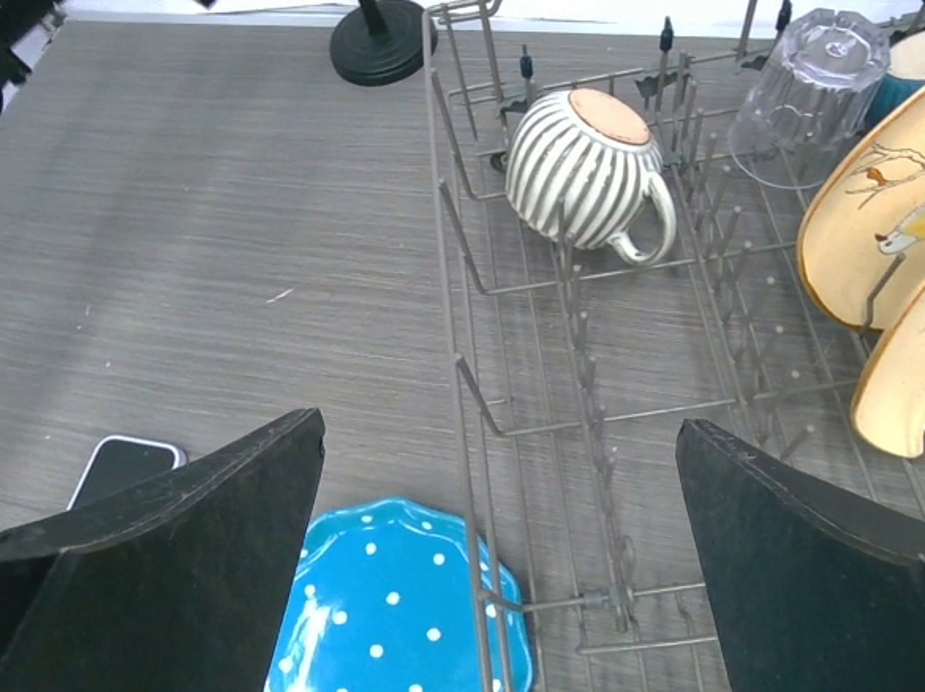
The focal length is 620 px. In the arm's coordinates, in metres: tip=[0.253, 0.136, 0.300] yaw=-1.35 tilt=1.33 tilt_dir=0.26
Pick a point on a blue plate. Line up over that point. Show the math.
Blue plate: pixel (377, 643)
Where the gripper would land: (577, 576)
Error right in the picture ≈ -0.128 m
Error up in the picture ≈ -0.040 m
Picture right, in the arm's axes = (cos(yaw), sin(yaw)) = (cos(-1.35), sin(-1.35)) = (0.219, -0.976)
Picture up, in the arm's axes = (-sin(yaw), cos(yaw)) = (0.976, 0.219)
Move = error right × picture right + error up × picture up = -0.128 × (0.219, -0.976) + (-0.040) × (0.976, 0.219) = (-0.067, 0.116) m
Target = tip + move = (0.253, 0.136) + (-0.067, 0.116) = (0.186, 0.252) m
Length of the move = √((-0.067)² + 0.116²) = 0.134 m
Lined up already (within 0.02 m)? 0.134 ≥ 0.02, so no
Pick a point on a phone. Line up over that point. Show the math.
Phone: pixel (124, 460)
Where the gripper would land: (577, 576)
Error right in the picture ≈ -0.341 m
Error up in the picture ≈ 0.088 m
Picture right, in the arm's axes = (cos(yaw), sin(yaw)) = (cos(-1.35), sin(-1.35)) = (0.219, -0.976)
Picture up, in the arm's axes = (-sin(yaw), cos(yaw)) = (0.976, 0.219)
Move = error right × picture right + error up × picture up = -0.341 × (0.219, -0.976) + 0.088 × (0.976, 0.219) = (0.011, 0.352) m
Target = tip + move = (0.253, 0.136) + (0.011, 0.352) = (0.264, 0.488) m
Length of the move = √(0.011² + 0.352²) = 0.352 m
Lined up already (within 0.02 m)? 0.352 ≥ 0.02, so no
